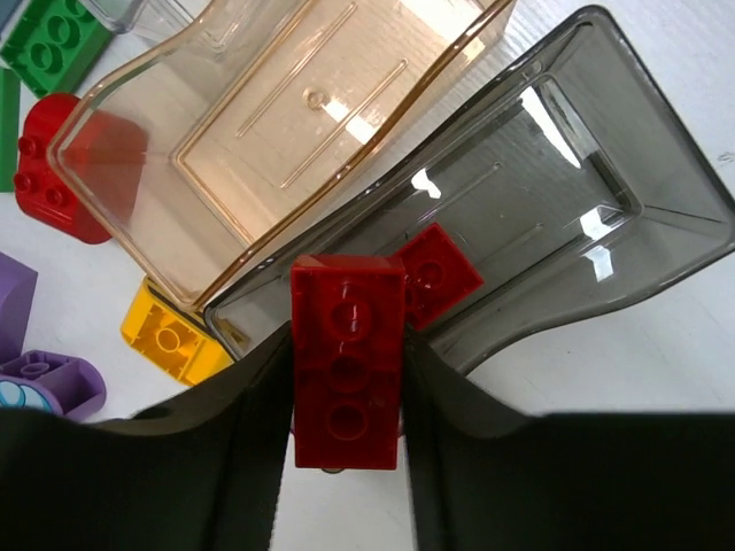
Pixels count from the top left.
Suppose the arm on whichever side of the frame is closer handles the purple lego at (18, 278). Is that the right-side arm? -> No
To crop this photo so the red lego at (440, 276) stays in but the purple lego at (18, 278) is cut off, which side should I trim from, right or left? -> Left
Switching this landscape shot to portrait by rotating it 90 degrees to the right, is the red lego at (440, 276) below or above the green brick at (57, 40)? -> Below
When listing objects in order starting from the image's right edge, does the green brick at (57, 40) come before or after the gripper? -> After
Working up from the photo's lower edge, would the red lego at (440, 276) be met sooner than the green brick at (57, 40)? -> Yes
